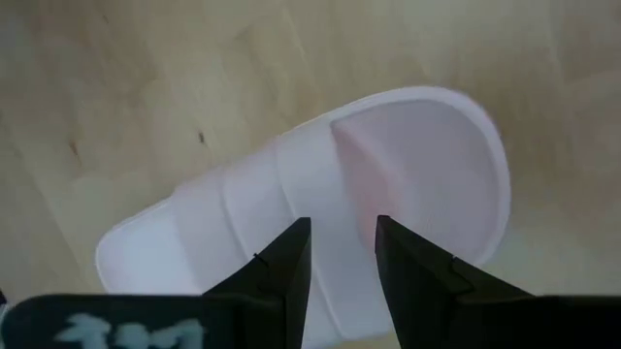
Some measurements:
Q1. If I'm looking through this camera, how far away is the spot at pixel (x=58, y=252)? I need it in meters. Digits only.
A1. 0.294

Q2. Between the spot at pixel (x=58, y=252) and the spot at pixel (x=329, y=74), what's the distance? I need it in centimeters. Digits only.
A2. 31.1

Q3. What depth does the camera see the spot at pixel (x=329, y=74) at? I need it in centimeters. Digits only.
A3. 14.9

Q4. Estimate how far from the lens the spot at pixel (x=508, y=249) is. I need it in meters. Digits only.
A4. 0.138

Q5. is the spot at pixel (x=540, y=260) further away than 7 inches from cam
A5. no

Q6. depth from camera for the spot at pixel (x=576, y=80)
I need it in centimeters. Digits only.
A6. 11.4

